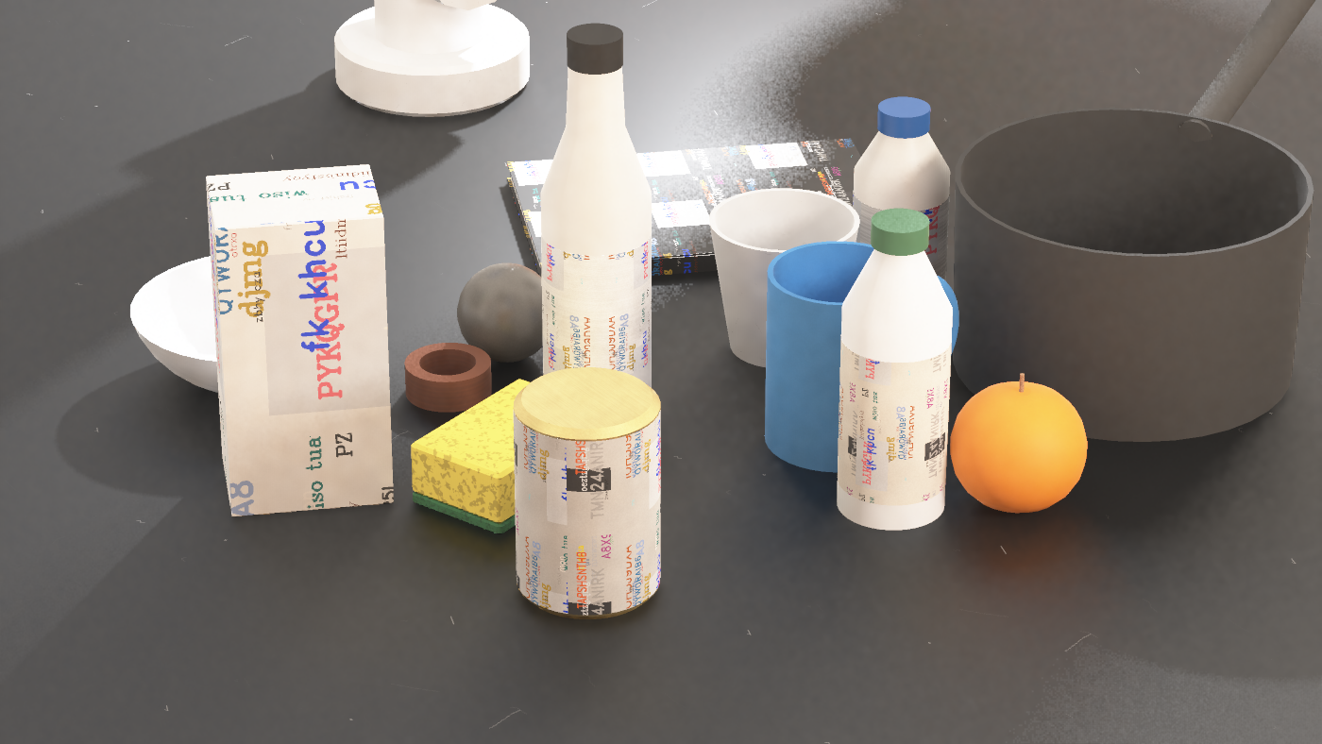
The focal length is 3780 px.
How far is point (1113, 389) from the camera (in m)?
2.071
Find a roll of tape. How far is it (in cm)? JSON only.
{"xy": [448, 377], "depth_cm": 211.2}
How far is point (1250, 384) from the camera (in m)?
2.094
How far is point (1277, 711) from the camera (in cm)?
184.3
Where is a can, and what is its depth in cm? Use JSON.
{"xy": [587, 492], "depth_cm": 187.9}
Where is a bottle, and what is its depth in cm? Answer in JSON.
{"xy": [894, 381], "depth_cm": 195.8}
